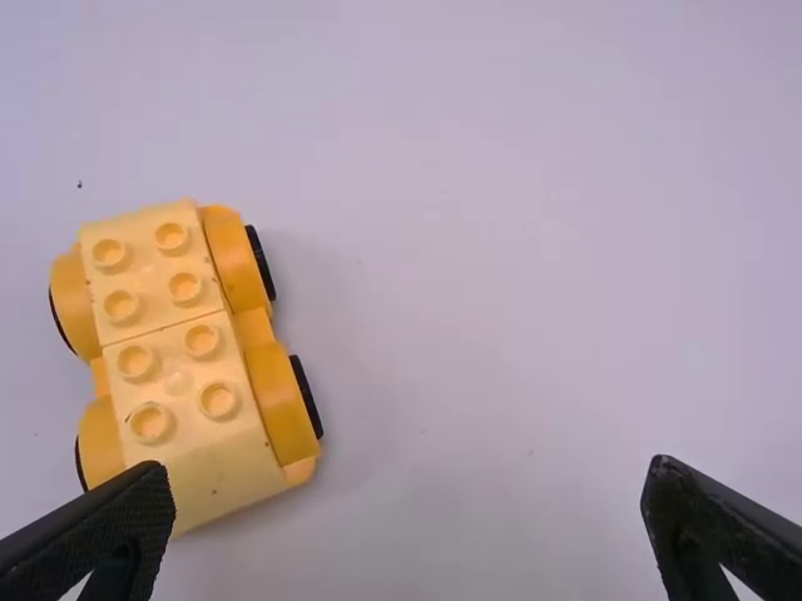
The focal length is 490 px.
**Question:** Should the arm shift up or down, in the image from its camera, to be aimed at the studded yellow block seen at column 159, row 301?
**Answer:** Looks like up.

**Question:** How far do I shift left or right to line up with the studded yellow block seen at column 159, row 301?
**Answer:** Probably 6.5 cm left.

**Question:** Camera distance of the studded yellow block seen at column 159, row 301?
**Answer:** Maybe 12.9 cm.

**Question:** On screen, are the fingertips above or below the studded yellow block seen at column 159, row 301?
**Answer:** In the photo, the fingertips are below the studded yellow block seen at column 159, row 301.

